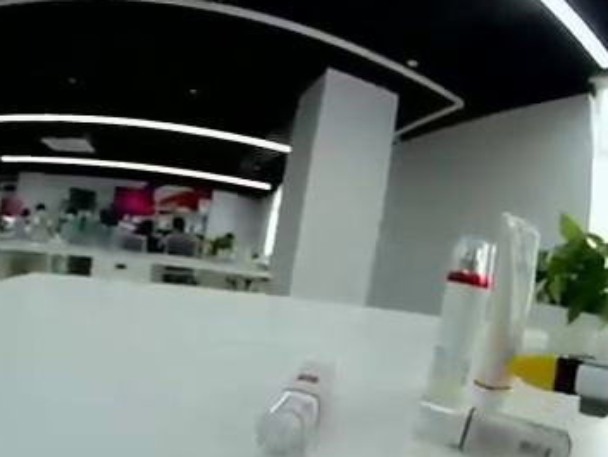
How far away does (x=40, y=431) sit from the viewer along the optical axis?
0.145m

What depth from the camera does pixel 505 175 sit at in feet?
8.809

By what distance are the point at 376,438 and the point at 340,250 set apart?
2713 mm

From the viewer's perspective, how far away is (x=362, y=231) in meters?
2.994

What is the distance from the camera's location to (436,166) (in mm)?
3575

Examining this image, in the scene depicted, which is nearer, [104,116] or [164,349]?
[164,349]

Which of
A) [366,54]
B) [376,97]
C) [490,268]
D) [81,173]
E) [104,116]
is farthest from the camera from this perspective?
[81,173]

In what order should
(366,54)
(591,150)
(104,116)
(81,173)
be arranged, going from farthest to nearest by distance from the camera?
(81,173)
(104,116)
(366,54)
(591,150)

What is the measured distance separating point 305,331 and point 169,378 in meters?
0.337

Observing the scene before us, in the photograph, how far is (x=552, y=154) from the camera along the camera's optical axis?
7.413 feet

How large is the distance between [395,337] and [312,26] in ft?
8.712

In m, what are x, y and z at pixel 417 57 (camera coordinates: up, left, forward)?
(1.472, -0.905, 2.721)

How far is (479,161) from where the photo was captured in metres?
3.007

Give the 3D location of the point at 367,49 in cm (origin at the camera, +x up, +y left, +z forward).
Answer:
(151.1, -49.8, 273.9)

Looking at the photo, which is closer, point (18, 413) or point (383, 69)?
point (18, 413)

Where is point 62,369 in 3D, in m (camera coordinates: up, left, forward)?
(-0.106, 0.207, 0.243)

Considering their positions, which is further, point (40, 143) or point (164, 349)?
point (40, 143)

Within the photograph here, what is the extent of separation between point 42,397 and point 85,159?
18.471 feet

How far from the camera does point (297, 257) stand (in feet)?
9.192

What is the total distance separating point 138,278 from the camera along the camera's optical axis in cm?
214.5

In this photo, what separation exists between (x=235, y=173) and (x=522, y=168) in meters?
3.991

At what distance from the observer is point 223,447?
18.0 cm

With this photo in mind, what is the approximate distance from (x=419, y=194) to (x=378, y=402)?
367.8cm
